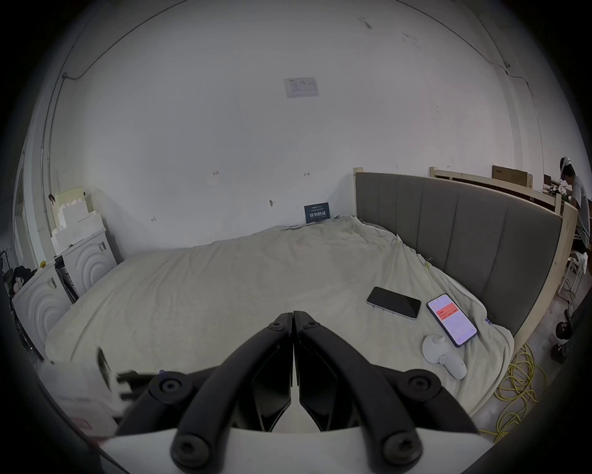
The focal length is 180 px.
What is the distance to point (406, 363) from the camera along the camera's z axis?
257mm

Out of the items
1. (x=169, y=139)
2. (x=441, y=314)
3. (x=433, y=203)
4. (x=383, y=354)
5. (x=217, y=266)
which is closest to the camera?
(x=383, y=354)

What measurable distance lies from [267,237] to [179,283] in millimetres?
574

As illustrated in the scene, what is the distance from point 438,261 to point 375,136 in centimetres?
104.9

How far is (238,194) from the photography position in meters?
1.136

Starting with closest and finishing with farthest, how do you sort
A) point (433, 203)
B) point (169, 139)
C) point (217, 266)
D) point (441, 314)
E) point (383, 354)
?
point (383, 354)
point (441, 314)
point (433, 203)
point (217, 266)
point (169, 139)

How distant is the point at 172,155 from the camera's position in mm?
967

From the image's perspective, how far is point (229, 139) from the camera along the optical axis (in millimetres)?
1001

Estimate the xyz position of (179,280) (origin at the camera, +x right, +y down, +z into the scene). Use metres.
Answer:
(-0.545, 0.200, 0.688)

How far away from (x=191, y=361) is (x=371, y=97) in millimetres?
1734

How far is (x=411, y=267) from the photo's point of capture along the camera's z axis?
0.507 meters

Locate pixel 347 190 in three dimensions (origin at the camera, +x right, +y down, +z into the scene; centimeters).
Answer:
(37.0, -34.3, 120.8)

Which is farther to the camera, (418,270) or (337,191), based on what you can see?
(337,191)

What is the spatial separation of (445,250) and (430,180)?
23.9 centimetres

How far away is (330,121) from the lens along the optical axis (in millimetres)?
1027

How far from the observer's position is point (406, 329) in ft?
1.099

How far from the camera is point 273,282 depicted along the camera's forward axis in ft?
1.988

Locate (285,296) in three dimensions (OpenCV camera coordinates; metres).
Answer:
(-0.035, 0.186, 0.529)

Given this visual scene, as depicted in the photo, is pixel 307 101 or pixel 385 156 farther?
pixel 385 156

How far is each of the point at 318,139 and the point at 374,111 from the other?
1.691 ft

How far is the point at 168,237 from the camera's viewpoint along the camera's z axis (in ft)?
3.833

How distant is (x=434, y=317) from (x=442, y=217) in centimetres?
29.9

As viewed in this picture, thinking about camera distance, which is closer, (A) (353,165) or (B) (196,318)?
(B) (196,318)
